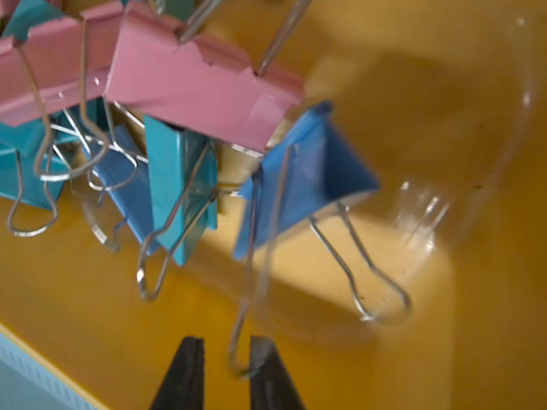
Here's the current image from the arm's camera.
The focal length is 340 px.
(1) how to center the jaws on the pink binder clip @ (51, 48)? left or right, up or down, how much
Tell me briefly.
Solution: About 58 mm to the left and 67 mm up.
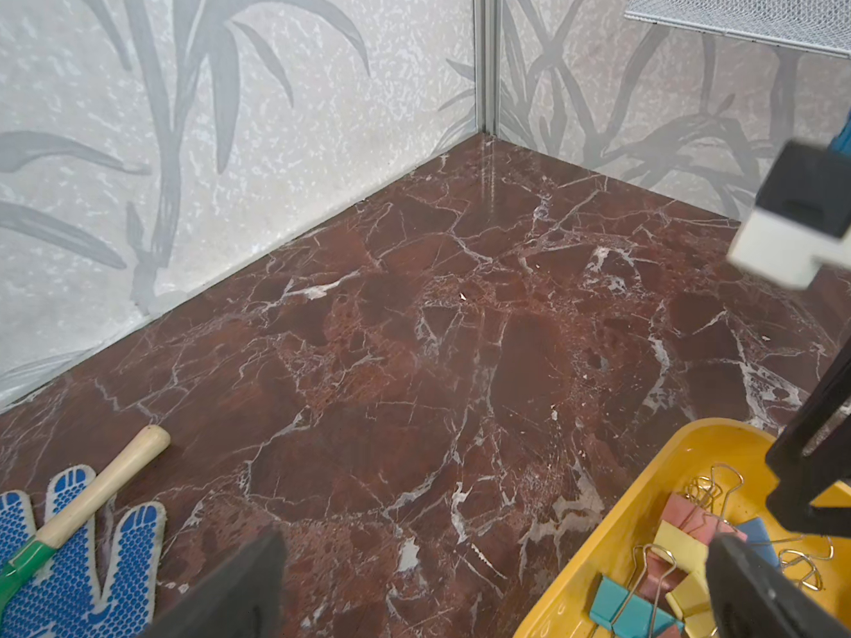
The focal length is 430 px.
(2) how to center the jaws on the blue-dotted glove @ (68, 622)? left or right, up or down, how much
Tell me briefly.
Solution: About 263 mm to the left and 195 mm down.
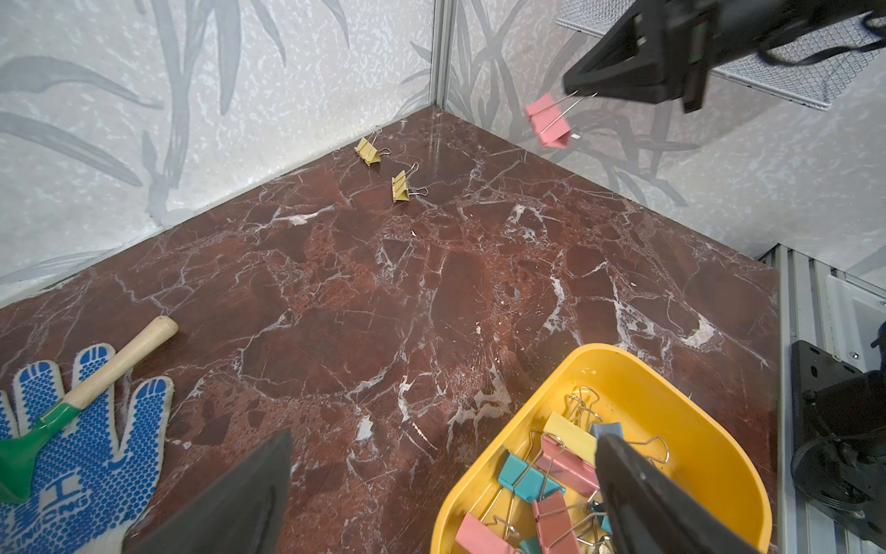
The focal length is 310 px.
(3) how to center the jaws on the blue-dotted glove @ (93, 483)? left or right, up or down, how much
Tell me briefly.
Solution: About 266 mm to the left and 153 mm down.
